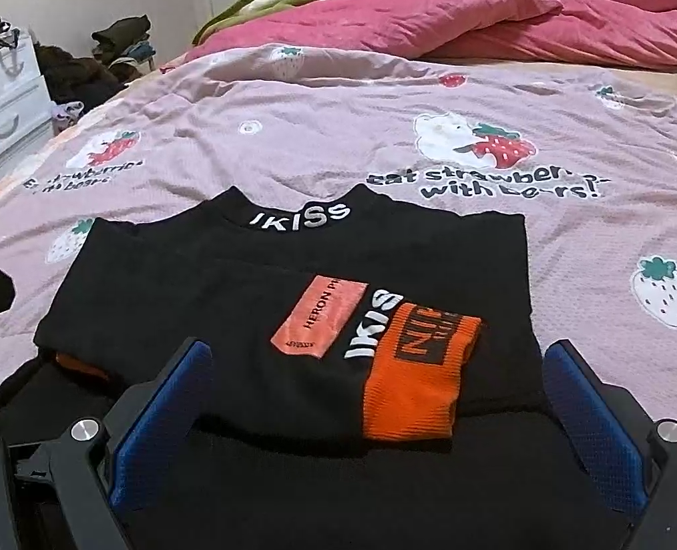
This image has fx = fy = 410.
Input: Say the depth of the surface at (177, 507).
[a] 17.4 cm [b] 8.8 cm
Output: [a] 17.4 cm
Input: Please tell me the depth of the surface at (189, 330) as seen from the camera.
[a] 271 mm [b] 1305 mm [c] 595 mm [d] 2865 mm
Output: [a] 271 mm
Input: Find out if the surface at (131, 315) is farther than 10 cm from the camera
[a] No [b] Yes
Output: [b] Yes
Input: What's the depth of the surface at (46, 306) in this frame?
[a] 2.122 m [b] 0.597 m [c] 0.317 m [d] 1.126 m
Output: [c] 0.317 m
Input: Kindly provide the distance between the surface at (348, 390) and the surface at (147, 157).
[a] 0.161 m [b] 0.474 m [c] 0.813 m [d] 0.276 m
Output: [b] 0.474 m
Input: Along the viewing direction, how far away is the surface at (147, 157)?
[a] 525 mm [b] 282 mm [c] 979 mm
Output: [a] 525 mm
